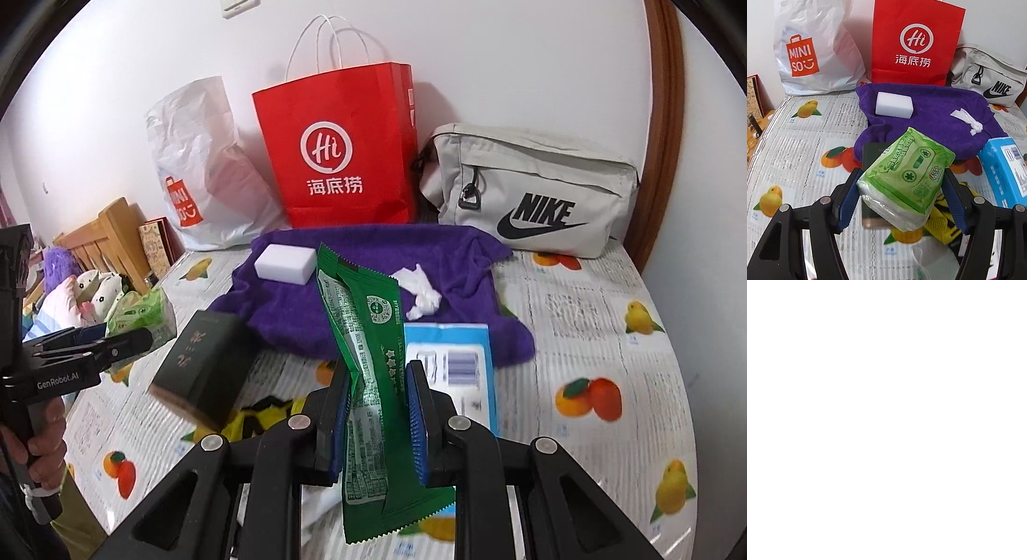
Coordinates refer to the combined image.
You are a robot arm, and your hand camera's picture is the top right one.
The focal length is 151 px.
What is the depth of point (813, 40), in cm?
22.8
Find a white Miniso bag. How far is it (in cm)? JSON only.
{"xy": [814, 41], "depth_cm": 23.0}
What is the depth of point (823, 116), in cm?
31.8
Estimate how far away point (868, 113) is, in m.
0.292
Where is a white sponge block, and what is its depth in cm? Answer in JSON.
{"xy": [894, 105], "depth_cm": 32.2}
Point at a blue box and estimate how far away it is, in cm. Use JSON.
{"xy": [1007, 172], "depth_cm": 22.0}
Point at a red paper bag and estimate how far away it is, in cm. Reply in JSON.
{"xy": [914, 41], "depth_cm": 33.3}
